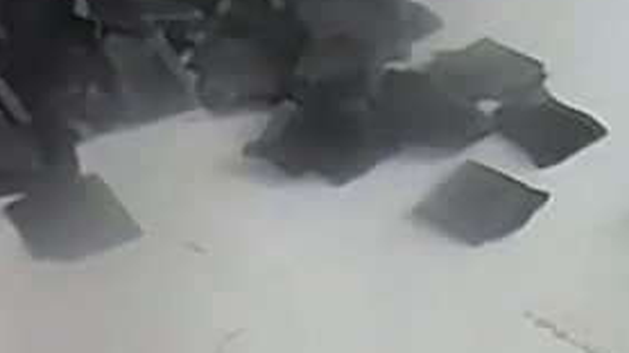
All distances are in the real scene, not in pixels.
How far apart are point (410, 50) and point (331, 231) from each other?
0.156 meters

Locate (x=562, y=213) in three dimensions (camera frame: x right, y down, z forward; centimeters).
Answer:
(12.3, 1.9, 62.4)

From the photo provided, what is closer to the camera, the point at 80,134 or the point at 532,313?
the point at 532,313

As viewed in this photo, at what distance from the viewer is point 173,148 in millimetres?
674

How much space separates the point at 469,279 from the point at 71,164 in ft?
0.704

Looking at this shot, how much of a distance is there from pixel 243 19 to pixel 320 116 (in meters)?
0.095

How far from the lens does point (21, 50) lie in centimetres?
70.8

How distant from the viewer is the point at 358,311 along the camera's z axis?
22.81 inches

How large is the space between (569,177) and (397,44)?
0.472 ft

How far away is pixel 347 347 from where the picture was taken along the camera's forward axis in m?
0.562

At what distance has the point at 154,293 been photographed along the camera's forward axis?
593mm

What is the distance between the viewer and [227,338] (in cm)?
57.0

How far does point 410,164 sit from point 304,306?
111mm

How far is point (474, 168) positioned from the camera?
2.141ft

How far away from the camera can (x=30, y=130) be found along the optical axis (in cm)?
67.6

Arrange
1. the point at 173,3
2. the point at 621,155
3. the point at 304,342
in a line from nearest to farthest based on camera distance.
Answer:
the point at 304,342, the point at 621,155, the point at 173,3

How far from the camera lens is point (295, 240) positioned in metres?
0.617

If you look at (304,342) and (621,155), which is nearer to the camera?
(304,342)

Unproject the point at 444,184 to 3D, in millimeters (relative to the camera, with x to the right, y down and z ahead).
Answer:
(66, 4, 643)

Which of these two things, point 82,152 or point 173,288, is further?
point 82,152

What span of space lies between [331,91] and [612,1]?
0.659ft

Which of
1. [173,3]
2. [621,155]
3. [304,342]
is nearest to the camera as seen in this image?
[304,342]

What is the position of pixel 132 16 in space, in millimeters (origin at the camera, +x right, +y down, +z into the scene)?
(-100, -89, 729)
